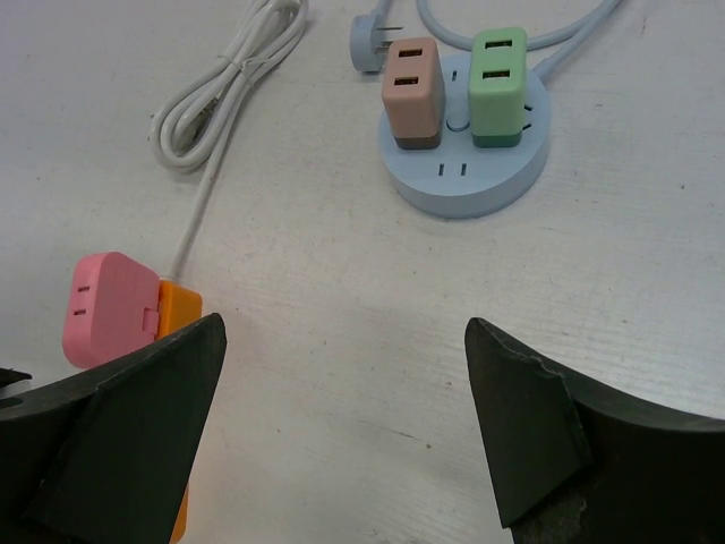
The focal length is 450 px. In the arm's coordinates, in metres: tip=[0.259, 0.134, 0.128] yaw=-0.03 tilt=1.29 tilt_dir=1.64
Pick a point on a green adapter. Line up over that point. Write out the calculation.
Green adapter: at (496, 78)
Where the gripper would land: (417, 380)
Error right in the picture ≈ 0.060 m
Error up in the picture ≈ 0.125 m
Picture right, in the arm's axes = (cos(yaw), sin(yaw)) = (cos(-0.03), sin(-0.03)) = (1.000, -0.030)
Picture up, in the arm's axes = (-sin(yaw), cos(yaw)) = (0.030, 1.000)
Move = error right × picture right + error up × picture up = 0.060 × (1.000, -0.030) + 0.125 × (0.030, 1.000) = (0.064, 0.123) m
Target = tip + move = (0.259, 0.134) + (0.064, 0.123) = (0.323, 0.257) m
Length of the move = √(0.064² + 0.123²) = 0.139 m
Lined up to begin with (within 0.02 m)? 0.139 ≥ 0.02, so no
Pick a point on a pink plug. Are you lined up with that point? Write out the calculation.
Pink plug: at (111, 316)
Where the gripper would land: (417, 380)
Error right in the picture ≈ -0.149 m
Error up in the picture ≈ 0.028 m
Picture right, in the arm's axes = (cos(yaw), sin(yaw)) = (cos(-0.03), sin(-0.03)) = (1.000, -0.030)
Picture up, in the arm's axes = (-sin(yaw), cos(yaw)) = (0.030, 1.000)
Move = error right × picture right + error up × picture up = -0.149 × (1.000, -0.030) + 0.028 × (0.030, 1.000) = (-0.148, 0.032) m
Target = tip + move = (0.259, 0.134) + (-0.148, 0.032) = (0.111, 0.166) m
Length of the move = √((-0.148)² + 0.032²) = 0.151 m
Lined up (within 0.02 m)? 0.151 ≥ 0.02, so no
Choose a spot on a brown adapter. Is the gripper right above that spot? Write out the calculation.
Brown adapter: at (414, 90)
Where the gripper would land: (417, 380)
Error right in the picture ≈ 0.021 m
Error up in the picture ≈ 0.130 m
Picture right, in the arm's axes = (cos(yaw), sin(yaw)) = (cos(-0.03), sin(-0.03)) = (1.000, -0.030)
Picture up, in the arm's axes = (-sin(yaw), cos(yaw)) = (0.030, 1.000)
Move = error right × picture right + error up × picture up = 0.021 × (1.000, -0.030) + 0.130 × (0.030, 1.000) = (0.025, 0.129) m
Target = tip + move = (0.259, 0.134) + (0.025, 0.129) = (0.284, 0.263) m
Length of the move = √(0.025² + 0.129²) = 0.131 m
Lined up (within 0.02 m)? 0.131 ≥ 0.02, so no
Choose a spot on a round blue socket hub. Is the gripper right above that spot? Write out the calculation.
Round blue socket hub: at (457, 180)
Where the gripper would land: (417, 380)
Error right in the picture ≈ 0.034 m
Error up in the picture ≈ 0.104 m
Picture right, in the arm's axes = (cos(yaw), sin(yaw)) = (cos(-0.03), sin(-0.03)) = (1.000, -0.030)
Picture up, in the arm's axes = (-sin(yaw), cos(yaw)) = (0.030, 1.000)
Move = error right × picture right + error up × picture up = 0.034 × (1.000, -0.030) + 0.104 × (0.030, 1.000) = (0.037, 0.103) m
Target = tip + move = (0.259, 0.134) + (0.037, 0.103) = (0.296, 0.237) m
Length of the move = √(0.037² + 0.103²) = 0.109 m
Lined up (within 0.02 m)? 0.109 ≥ 0.02, so no
